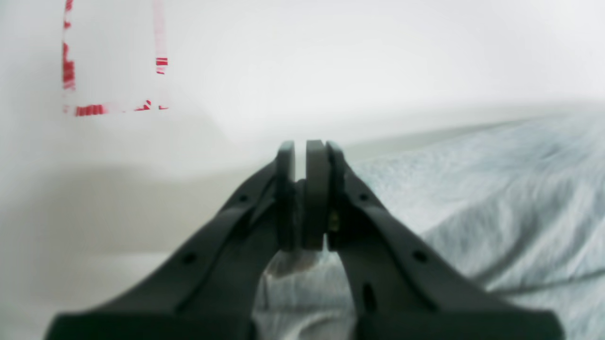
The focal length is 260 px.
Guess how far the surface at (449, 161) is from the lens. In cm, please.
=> 20.2 cm
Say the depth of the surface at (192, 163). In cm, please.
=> 20.6 cm
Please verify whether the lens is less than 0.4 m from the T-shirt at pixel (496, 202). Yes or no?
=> yes
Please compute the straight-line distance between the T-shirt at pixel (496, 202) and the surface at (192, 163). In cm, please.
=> 23.9 cm
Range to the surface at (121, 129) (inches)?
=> 8.3 in
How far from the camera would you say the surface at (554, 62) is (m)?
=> 0.214 m
